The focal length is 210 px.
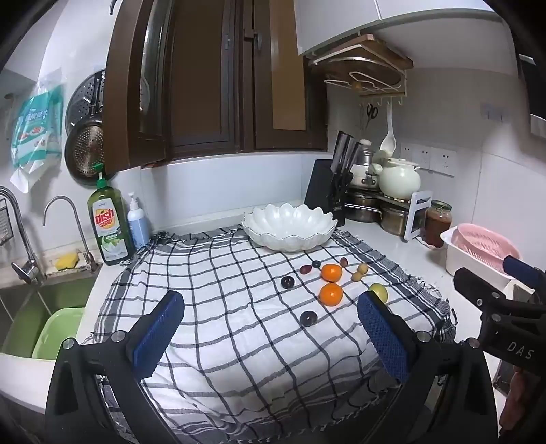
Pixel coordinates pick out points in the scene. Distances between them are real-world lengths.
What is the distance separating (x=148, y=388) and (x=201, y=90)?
0.901 metres

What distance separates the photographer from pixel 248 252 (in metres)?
0.569

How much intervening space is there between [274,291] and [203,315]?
5.96 inches

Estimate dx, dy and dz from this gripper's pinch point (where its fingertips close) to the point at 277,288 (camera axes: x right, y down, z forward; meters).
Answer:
(0.016, 0.083, 0.296)

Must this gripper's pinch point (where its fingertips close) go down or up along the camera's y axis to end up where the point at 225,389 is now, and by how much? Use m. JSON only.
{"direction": "down", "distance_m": 0.173}

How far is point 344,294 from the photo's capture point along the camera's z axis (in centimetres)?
39.6

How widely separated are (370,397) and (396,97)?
88.2 centimetres

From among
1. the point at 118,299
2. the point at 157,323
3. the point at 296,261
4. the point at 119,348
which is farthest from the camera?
the point at 296,261

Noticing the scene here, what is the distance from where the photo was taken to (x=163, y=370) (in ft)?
0.757

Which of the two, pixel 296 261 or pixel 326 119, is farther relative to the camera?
pixel 326 119

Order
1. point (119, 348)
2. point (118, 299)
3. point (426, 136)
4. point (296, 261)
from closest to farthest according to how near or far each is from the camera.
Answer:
point (119, 348), point (118, 299), point (296, 261), point (426, 136)

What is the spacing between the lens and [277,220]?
72.5 centimetres

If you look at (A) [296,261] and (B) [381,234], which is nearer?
(A) [296,261]

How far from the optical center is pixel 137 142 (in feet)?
1.105

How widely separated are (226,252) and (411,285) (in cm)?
48.3

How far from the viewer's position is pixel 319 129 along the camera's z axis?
84.0 centimetres

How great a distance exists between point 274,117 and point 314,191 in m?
0.339

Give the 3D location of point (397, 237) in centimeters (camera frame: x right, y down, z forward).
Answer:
(44.2, 1.7, 63.7)

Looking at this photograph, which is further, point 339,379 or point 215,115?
point 215,115

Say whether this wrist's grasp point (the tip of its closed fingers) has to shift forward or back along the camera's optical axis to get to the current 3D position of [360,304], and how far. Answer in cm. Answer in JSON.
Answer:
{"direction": "back", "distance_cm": 2.5}

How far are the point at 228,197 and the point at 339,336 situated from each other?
1.868 feet

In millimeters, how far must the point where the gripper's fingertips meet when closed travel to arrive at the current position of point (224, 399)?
203

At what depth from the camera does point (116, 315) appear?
1.039 feet

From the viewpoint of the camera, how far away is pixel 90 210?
41.7 centimetres

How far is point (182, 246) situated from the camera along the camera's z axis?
0.603 metres

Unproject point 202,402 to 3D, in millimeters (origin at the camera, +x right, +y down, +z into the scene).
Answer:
(-87, 220, 194)

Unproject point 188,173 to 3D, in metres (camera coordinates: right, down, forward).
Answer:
(-0.262, -0.188, 0.622)
